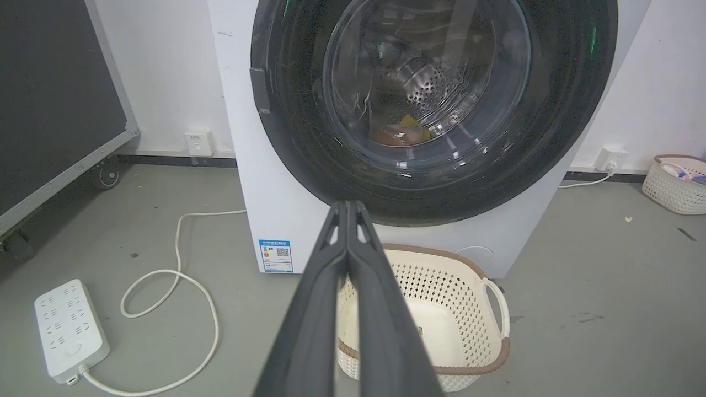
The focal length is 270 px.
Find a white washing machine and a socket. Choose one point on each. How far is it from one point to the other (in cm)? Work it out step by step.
White washing machine: pixel (412, 103), depth ~ 46.2 cm
Socket: pixel (614, 155), depth ~ 106.9 cm
Gap across the image ~ 97.7 cm
Depth gap = 106.9 - 46.2 = 60.7 cm
Distance = sqrt(gap across the image**2 + depth gap**2) = sqrt(97.7**2 + 60.7**2) = 115.0 cm
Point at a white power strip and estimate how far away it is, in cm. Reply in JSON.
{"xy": [74, 343], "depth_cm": 50.8}
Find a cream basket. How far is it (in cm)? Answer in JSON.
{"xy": [444, 284], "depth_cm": 61.2}
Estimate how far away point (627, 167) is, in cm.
112.8
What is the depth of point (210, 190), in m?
1.011
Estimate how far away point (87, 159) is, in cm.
83.4
